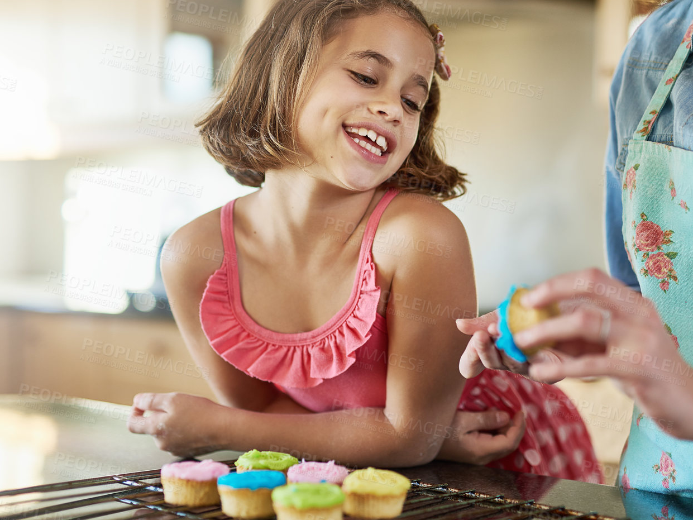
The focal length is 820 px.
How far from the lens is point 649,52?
1.08m

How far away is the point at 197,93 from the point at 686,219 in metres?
2.68

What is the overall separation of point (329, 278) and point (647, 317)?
58cm

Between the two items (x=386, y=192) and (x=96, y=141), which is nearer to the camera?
(x=386, y=192)

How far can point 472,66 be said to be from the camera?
10.2 feet

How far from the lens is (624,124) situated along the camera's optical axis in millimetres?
1093

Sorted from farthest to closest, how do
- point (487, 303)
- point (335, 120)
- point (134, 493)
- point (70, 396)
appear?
point (70, 396)
point (487, 303)
point (335, 120)
point (134, 493)

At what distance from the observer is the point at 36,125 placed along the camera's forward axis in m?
4.02

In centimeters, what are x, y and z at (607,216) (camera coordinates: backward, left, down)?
(-116, -37, -6)

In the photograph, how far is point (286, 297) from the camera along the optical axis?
1169 mm

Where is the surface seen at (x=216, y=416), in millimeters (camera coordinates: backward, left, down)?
(-1065, 166, 200)

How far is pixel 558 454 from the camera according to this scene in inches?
50.7

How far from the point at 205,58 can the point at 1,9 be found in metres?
1.39

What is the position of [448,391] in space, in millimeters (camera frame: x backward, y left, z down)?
(-1065, -132, 171)

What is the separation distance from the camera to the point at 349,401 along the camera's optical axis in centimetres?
116

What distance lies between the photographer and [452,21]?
2.99 meters

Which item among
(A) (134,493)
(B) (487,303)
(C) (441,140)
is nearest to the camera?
(A) (134,493)

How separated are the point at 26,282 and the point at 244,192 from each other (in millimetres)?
1346

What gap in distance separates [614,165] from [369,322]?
40 cm

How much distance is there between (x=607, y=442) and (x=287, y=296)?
1.24 meters

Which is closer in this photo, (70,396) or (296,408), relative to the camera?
(296,408)

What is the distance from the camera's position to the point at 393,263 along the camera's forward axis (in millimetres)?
1075
